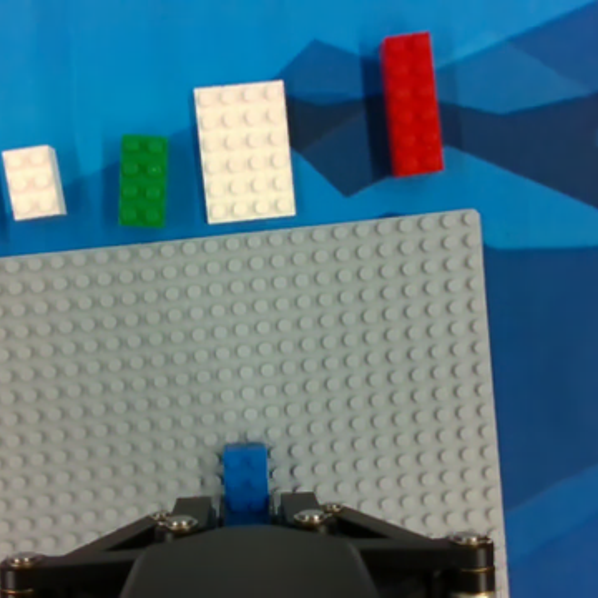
**If your gaze crosses the photo side to side and lands on the red block at (411, 100) earlier than the small blue Lego block at (245, 455), which edge is it heading toward, right or left?**
left

**Trading the positions of the red block at (411, 100) and the small blue Lego block at (245, 455), which of them, the small blue Lego block at (245, 455) or the red block at (411, 100), moves to the left?**
the red block

